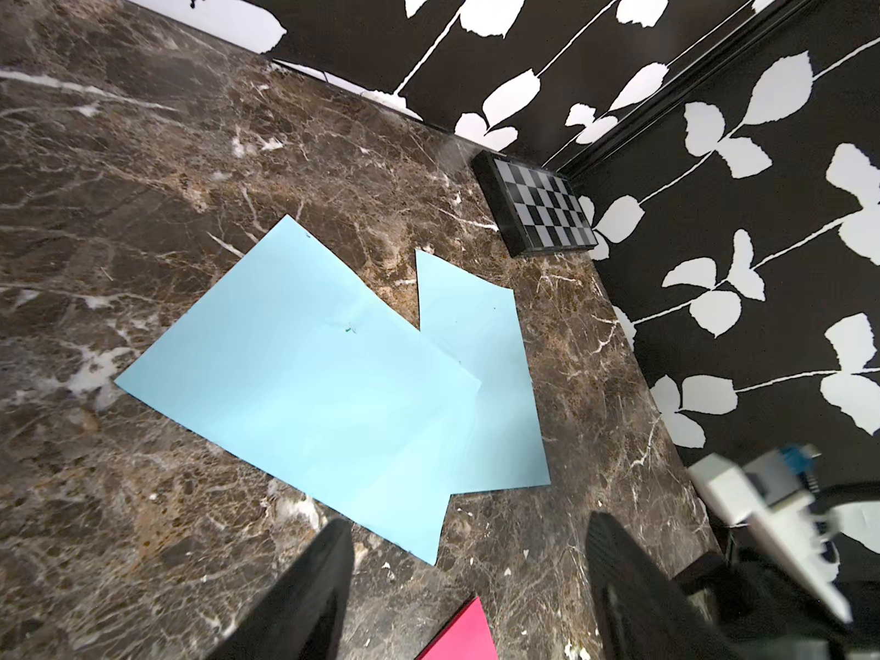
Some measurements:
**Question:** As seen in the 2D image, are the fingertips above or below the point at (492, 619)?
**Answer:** above

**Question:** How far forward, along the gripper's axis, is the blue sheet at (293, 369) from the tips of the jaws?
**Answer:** 13.7 cm

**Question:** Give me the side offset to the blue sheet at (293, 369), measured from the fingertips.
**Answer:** left by 11.0 cm

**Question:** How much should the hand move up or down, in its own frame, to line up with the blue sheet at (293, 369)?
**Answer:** down by 4.6 cm

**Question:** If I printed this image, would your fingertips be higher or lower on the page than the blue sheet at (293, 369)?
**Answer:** lower

